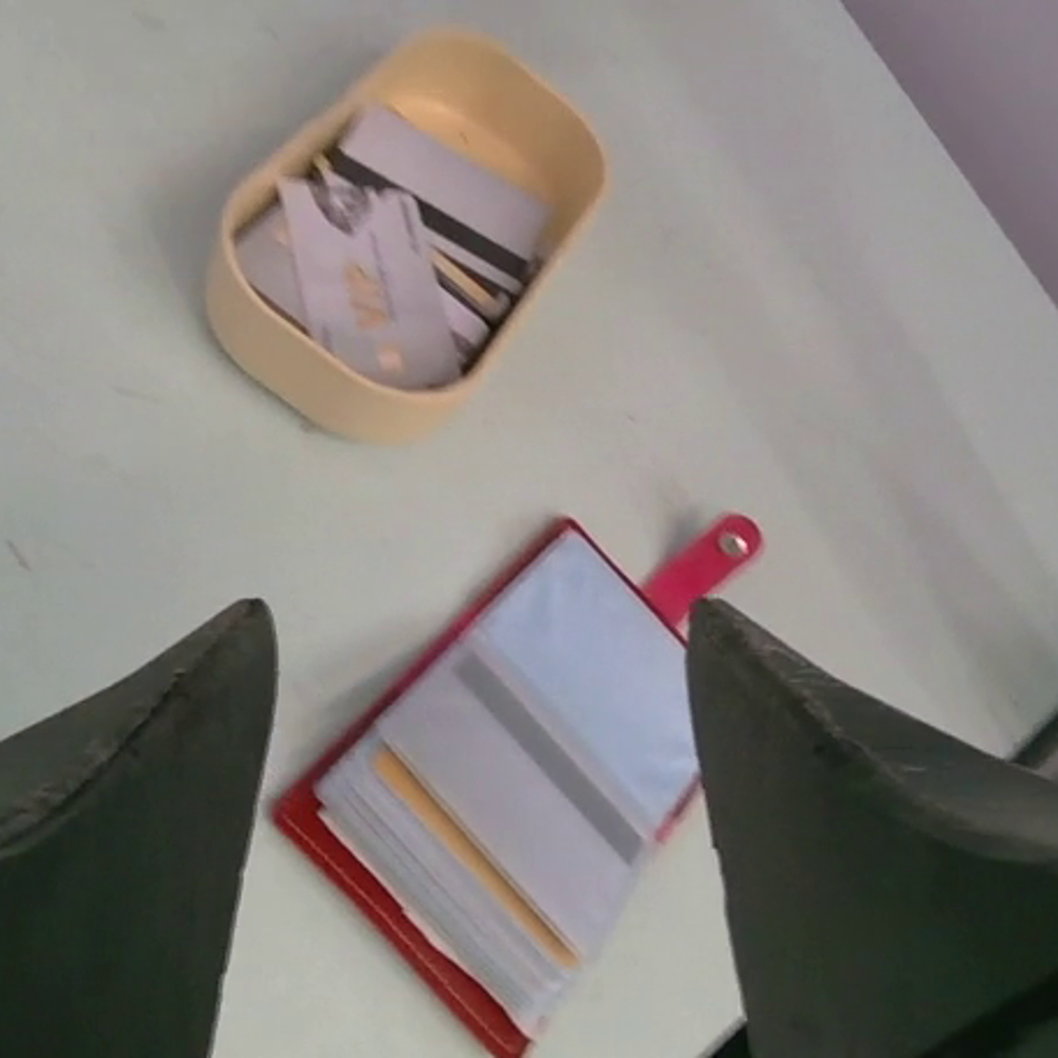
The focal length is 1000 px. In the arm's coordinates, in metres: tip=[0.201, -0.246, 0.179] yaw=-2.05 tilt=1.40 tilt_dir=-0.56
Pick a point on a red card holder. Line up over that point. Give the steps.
Red card holder: pixel (727, 546)
Spot straight below the gripper: (217, 825)
Gap right in the picture ≈ 0.180 m
Gap up in the picture ≈ 0.117 m
Picture right, in the arm's axes = (cos(yaw), sin(yaw)) = (cos(-2.05), sin(-2.05)) = (-0.461, -0.887)
Picture up, in the arm's axes = (-sin(yaw), cos(yaw)) = (0.887, -0.461)
Move = gap right × picture right + gap up × picture up = 0.180 × (-0.461, -0.887) + 0.117 × (0.887, -0.461) = (0.021, -0.214) m
Target = tip + move = (0.201, -0.246) + (0.021, -0.214) = (0.222, -0.460) m
Distance to move = √(0.021² + (-0.214)²) = 0.215 m
Lined up already (within 0.02 m)? 0.215 ≥ 0.02, so no
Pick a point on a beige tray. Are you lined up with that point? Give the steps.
Beige tray: pixel (453, 82)
Spot straight below the gripper: (217, 825)
Gap right in the picture ≈ 0.055 m
Gap up in the picture ≈ 0.311 m
Picture right, in the arm's axes = (cos(yaw), sin(yaw)) = (cos(-2.05), sin(-2.05)) = (-0.461, -0.887)
Picture up, in the arm's axes = (-sin(yaw), cos(yaw)) = (0.887, -0.461)
Move = gap right × picture right + gap up × picture up = 0.055 × (-0.461, -0.887) + 0.311 × (0.887, -0.461) = (0.251, -0.192) m
Target = tip + move = (0.201, -0.246) + (0.251, -0.192) = (0.452, -0.438) m
Distance to move = √(0.251² + (-0.192)²) = 0.316 m
Lined up (within 0.02 m)? 0.316 ≥ 0.02, so no
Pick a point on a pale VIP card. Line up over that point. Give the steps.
Pale VIP card: pixel (372, 293)
Spot straight below the gripper: (217, 825)
Gap right in the picture ≈ 0.025 m
Gap up in the picture ≈ 0.180 m
Picture right, in the arm's axes = (cos(yaw), sin(yaw)) = (cos(-2.05), sin(-2.05)) = (-0.461, -0.887)
Picture up, in the arm's axes = (-sin(yaw), cos(yaw)) = (0.887, -0.461)
Move = gap right × picture right + gap up × picture up = 0.025 × (-0.461, -0.887) + 0.180 × (0.887, -0.461) = (0.148, -0.105) m
Target = tip + move = (0.201, -0.246) + (0.148, -0.105) = (0.349, -0.351) m
Distance to move = √(0.148² + (-0.105)²) = 0.181 m
Lined up already (within 0.02 m)? 0.181 ≥ 0.02, so no
